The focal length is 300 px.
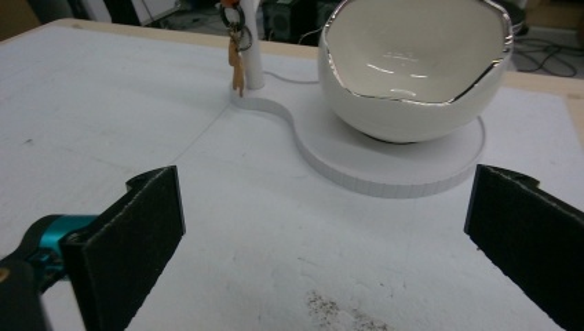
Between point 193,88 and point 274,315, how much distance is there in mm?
278

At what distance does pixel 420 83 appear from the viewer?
27.1 cm

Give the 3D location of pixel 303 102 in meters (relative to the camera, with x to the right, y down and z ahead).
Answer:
(0.012, -0.062, 0.301)

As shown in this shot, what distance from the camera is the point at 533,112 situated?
0.288m

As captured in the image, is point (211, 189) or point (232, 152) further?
point (232, 152)

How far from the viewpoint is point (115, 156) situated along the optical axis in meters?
0.279

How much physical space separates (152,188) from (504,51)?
226 mm

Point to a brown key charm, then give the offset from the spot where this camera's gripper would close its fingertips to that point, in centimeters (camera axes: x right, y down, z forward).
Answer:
(236,65), offset (-6.4, -10.5, 18.4)

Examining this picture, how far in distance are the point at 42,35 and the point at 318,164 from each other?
0.585 metres

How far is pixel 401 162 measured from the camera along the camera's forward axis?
0.235 m

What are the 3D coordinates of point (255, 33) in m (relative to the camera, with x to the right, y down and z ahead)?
(-0.035, -0.128, 0.292)

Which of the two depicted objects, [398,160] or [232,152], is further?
[232,152]

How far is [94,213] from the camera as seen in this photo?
0.232 meters

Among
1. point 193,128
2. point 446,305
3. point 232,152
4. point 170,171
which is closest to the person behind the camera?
point 170,171

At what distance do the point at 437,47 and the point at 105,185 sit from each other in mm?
311

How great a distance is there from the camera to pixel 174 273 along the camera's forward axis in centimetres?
19.3

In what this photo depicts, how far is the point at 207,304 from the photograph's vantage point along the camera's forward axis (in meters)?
0.179

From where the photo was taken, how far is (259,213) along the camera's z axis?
22.4cm

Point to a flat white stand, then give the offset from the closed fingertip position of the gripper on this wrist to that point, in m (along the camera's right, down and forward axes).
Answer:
(401, 174), offset (0.074, 0.001, 0.114)
